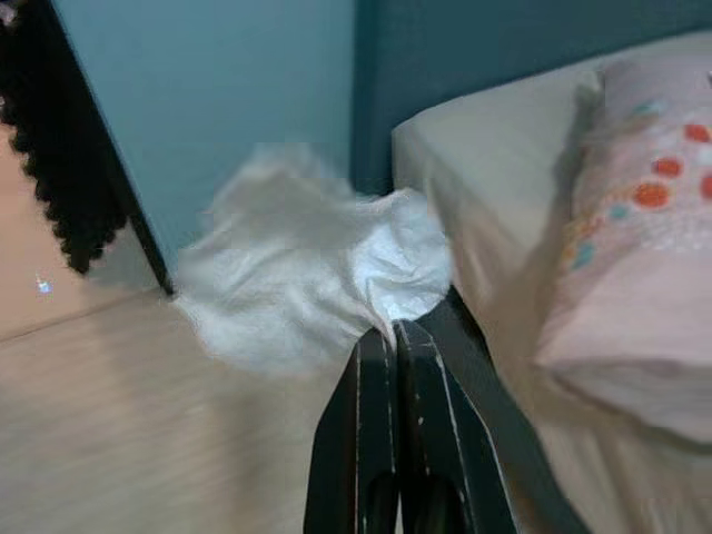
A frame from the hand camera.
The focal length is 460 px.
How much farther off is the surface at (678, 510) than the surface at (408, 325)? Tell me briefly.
Around 33.3 centimetres, I think.

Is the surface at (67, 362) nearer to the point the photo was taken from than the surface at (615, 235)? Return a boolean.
False

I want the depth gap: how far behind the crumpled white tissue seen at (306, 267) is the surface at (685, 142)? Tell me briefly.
It's 32.3 centimetres deeper.

